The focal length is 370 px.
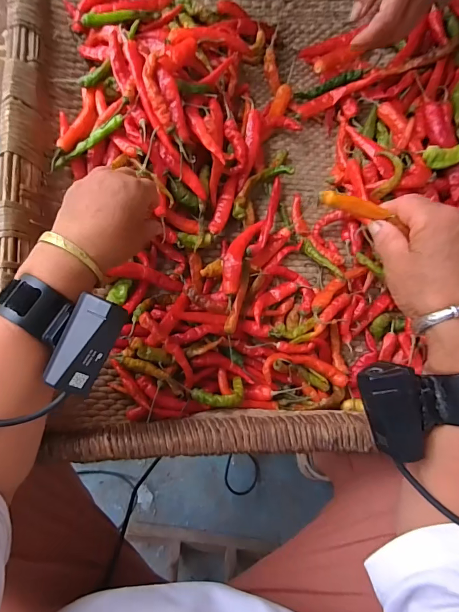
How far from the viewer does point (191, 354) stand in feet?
1.25

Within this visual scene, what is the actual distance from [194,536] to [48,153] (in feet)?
2.19

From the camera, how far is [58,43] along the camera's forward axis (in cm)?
45.3

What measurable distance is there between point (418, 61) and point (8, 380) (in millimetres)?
570

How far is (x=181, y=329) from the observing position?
0.41 m

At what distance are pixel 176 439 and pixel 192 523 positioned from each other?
1.586 feet

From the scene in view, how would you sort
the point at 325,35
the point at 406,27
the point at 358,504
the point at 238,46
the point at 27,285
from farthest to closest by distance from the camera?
1. the point at 325,35
2. the point at 238,46
3. the point at 406,27
4. the point at 358,504
5. the point at 27,285

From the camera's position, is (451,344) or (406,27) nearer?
(451,344)

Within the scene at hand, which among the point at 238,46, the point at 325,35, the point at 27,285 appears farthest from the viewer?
the point at 325,35

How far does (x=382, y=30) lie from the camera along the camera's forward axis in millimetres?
412

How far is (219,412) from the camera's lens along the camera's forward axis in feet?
1.22

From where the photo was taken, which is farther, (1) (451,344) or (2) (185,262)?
(2) (185,262)

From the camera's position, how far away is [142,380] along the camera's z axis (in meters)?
0.38

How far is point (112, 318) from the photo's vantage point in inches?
9.56

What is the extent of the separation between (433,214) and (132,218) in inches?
8.48

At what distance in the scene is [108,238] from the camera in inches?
11.00

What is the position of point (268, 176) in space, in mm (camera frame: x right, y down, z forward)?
(39, -146, 468)

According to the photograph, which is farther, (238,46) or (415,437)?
(238,46)

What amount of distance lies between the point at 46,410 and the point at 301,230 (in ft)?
1.17

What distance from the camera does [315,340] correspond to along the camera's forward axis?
0.43 meters

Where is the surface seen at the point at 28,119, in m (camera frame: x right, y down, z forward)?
(-0.212, -0.186, 0.379)

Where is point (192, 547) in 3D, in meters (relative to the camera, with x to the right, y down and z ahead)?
(-0.076, 0.467, 0.648)

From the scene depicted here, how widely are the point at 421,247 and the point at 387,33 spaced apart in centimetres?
26.4
